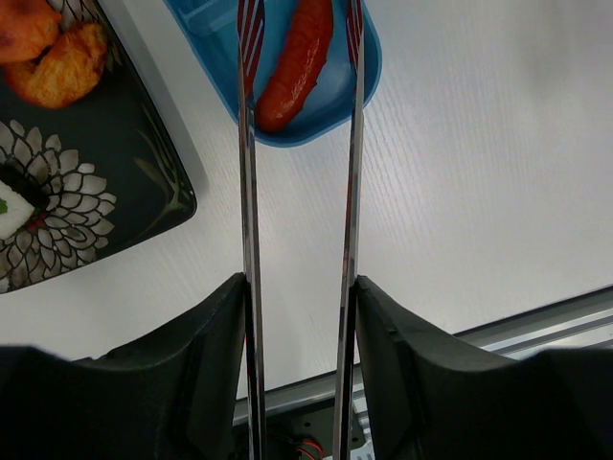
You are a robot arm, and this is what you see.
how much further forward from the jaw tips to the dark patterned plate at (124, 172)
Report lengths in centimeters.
13.2 centimeters
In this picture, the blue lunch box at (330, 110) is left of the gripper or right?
Right
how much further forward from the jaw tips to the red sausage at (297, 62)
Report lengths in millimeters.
155 millimeters
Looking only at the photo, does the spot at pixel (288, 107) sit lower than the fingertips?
No
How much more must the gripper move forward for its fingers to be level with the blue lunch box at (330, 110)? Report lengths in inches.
6.1 inches
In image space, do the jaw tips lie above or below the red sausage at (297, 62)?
Below
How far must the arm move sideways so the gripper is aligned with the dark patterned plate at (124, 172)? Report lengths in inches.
Left by 5.4 inches
